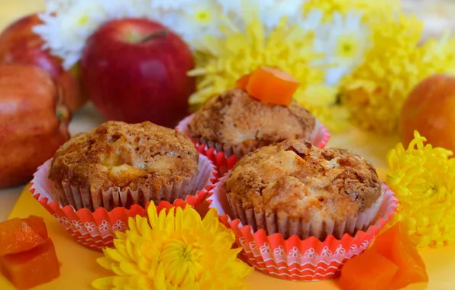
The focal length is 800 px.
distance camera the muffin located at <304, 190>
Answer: Estimated at 323 millimeters.
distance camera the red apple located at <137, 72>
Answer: Estimated at 449 millimeters.
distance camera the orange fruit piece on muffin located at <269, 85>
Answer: Estimated at 389 millimeters.
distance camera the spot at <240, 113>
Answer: Estimated at 388 millimeters.
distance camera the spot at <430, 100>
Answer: Estimated at 415 millimeters.
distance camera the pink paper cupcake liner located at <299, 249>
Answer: Estimated at 319 millimeters.
